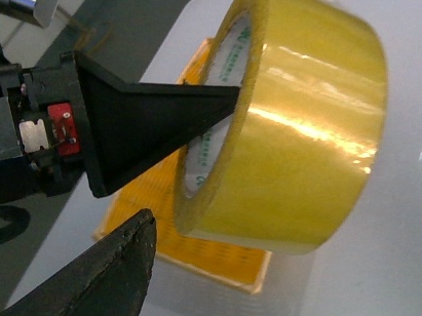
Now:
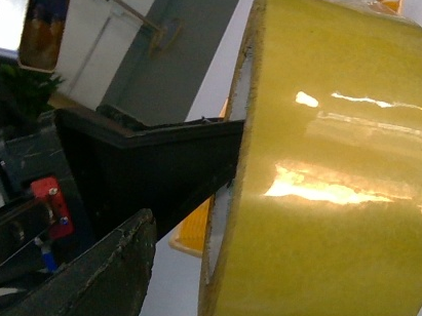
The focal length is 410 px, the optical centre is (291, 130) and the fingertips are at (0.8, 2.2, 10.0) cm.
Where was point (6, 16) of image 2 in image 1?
out of view
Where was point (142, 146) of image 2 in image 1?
[138, 92]
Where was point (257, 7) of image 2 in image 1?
out of view
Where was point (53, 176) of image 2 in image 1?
[68, 103]
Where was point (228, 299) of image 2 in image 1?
[227, 187]
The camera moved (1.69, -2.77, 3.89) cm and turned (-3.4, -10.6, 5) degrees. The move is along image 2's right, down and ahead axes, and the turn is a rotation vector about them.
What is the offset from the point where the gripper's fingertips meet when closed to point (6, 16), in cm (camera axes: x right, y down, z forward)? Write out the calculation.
Match in image 1: out of view, so can't triangulate
Estimated depth ≈ 13.6 cm
Right of the camera = (x - centre x) · depth / focal length = (6 - 291) · 13.6 / 410 = -9.5 cm
Down from the camera = (y - centre y) · depth / focal length = (16 - 130) · 13.6 / 410 = -3.8 cm
Offset = (right, down, depth) - fingertips = (-9.5, -3.8, 13.6) - (0.8, 2.2, 10.0) = (-10.3, -6.0, 3.6) cm
Between the fingers? no
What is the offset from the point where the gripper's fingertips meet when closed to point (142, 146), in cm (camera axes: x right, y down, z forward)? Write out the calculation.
Match in image 1: (138, 92)
Lens distortion: small
Without the rotation = (138, 92) rotated by (3.4, 10.6, -5) degrees = (215, 80)
Parallax in x = 215 - 142 = 73 px
Pixels from centre = 215 - 291 = -76 px
Depth = (focal length · move right - pixels from centre · move ahead) / parallax = (410 · 1.69 - (-76) · 3.89) / 73 = (692.9 - (-295.64)) / 73 = 988.54 / 73 = 13.5 cm
Right of the camera = (x - centre x) · depth / focal length = (142 - 291) · 13.5 / 410 = -4.9 cm
Down from the camera = (y - centre y) · depth / focal length = (146 - 130) · 13.5 / 410 = 0.5 cm
Offset = (right, down, depth) - fingertips = (-4.9, 0.5, 13.5) - (0.8, 2.2, 10.0) = (-5.7, -1.7, 3.5) cm
Between the fingers? no
